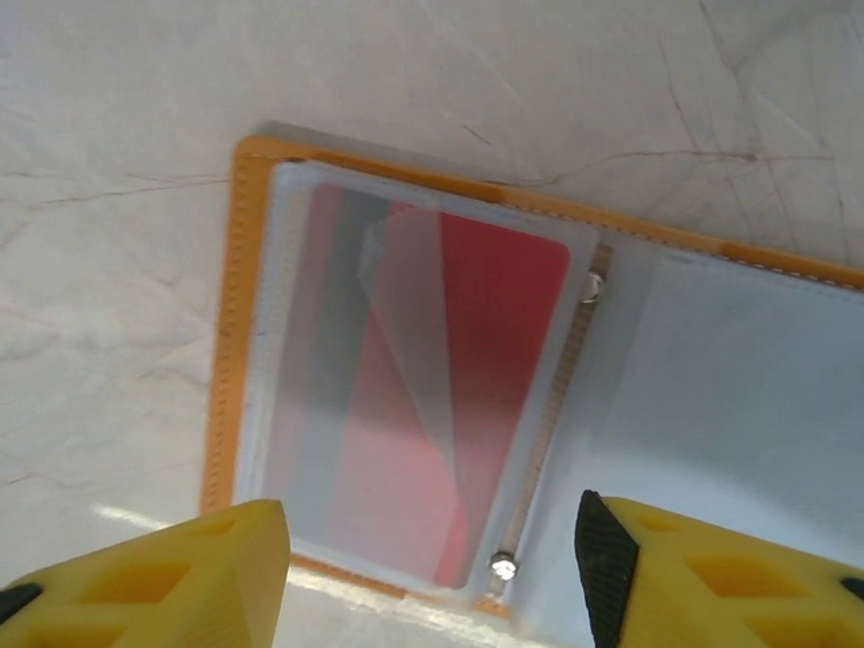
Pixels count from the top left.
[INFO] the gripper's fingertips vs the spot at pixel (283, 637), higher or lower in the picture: higher
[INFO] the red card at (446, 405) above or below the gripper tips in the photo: above
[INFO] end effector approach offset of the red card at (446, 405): 0.03 meters
